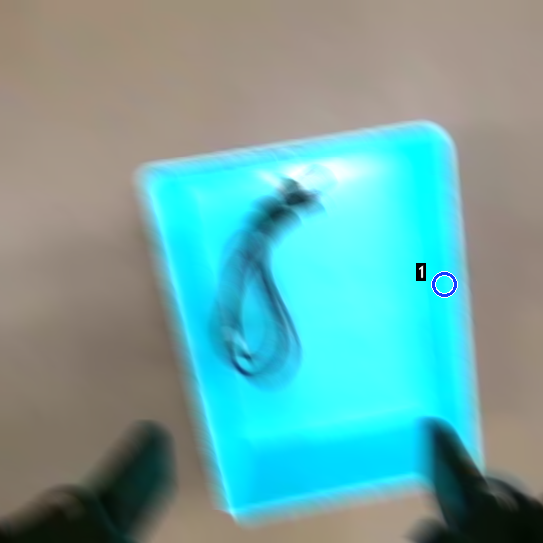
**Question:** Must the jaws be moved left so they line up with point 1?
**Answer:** No.

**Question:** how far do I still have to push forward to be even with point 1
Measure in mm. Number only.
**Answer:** 260

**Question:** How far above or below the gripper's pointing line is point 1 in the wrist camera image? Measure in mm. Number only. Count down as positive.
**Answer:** -14

